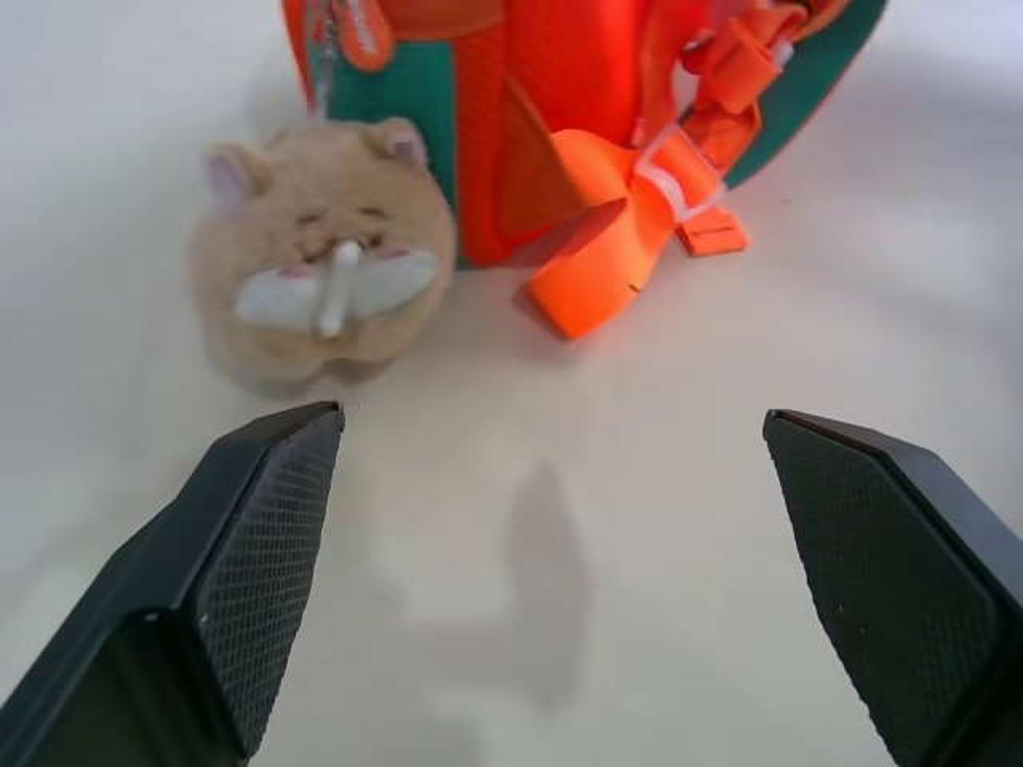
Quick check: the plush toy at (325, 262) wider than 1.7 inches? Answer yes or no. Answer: Yes
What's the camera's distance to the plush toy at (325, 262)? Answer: It's about 6.5 inches away.
